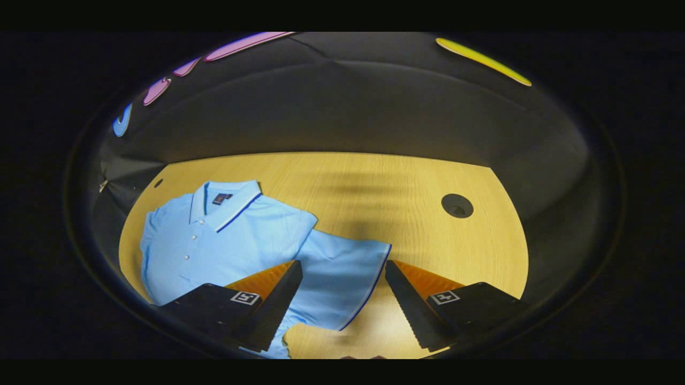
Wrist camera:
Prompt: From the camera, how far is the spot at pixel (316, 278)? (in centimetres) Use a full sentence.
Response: Along the camera's viewing axis, the spot at pixel (316, 278) is 17.4 cm out.

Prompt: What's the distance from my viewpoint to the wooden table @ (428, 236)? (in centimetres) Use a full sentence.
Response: From the lens, the wooden table @ (428, 236) is about 20.3 cm away.

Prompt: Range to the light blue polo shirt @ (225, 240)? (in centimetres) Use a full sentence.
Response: The estimated depth of the light blue polo shirt @ (225, 240) from the camera is 20.4 cm.

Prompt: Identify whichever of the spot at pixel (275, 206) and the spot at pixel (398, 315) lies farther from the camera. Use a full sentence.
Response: Measured from the camera, the farther of the spot at pixel (275, 206) and the spot at pixel (398, 315) is the spot at pixel (275, 206).

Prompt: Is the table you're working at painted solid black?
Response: No, the tabletop is a light wood colour.

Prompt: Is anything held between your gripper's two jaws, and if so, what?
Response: No, nothing

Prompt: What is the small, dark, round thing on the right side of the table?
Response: A cable hole cover, by the look of it

